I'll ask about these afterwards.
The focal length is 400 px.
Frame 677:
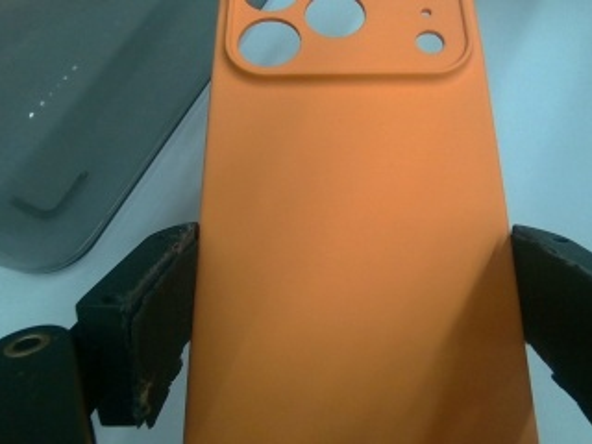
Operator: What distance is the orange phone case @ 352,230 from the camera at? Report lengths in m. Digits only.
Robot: 0.086
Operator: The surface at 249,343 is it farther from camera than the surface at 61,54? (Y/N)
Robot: N
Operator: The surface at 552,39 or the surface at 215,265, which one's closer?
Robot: surface at 215,265
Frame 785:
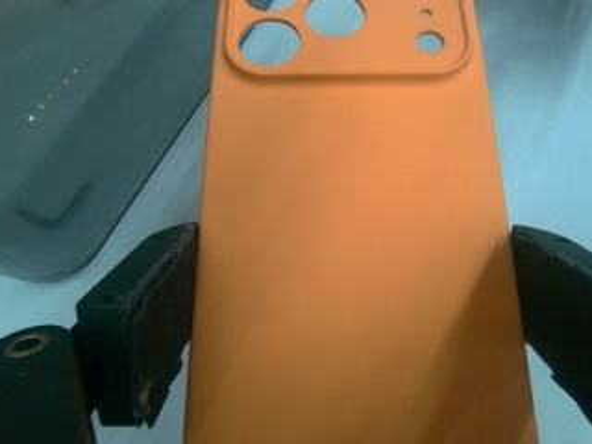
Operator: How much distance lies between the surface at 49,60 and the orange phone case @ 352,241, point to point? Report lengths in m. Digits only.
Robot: 0.169
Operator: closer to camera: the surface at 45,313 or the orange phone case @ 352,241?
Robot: orange phone case @ 352,241
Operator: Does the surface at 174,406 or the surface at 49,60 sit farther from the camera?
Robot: surface at 49,60
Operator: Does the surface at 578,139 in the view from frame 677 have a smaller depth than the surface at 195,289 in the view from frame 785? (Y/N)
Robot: N
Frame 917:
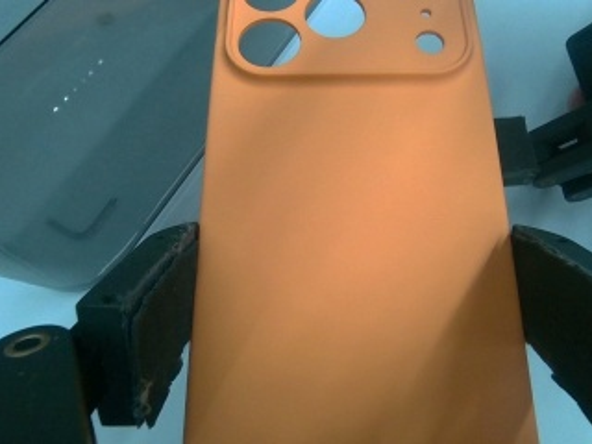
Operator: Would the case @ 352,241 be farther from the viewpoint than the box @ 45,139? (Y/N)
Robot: N
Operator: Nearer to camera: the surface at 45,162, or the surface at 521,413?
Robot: surface at 521,413
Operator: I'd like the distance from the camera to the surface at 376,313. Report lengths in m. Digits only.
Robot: 0.086
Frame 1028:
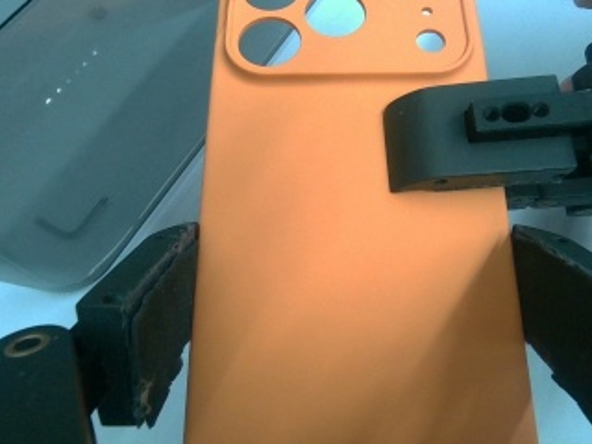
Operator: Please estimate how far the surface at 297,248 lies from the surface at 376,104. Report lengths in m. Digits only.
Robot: 0.038
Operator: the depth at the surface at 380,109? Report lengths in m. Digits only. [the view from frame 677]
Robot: 0.093
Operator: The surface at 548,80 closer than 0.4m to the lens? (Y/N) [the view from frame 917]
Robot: Y
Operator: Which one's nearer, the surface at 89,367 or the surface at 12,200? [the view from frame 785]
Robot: surface at 89,367
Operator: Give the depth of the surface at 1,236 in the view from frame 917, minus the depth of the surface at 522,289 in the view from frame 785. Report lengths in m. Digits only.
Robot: 0.085
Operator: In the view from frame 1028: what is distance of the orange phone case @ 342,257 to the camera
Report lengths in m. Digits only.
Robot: 0.085
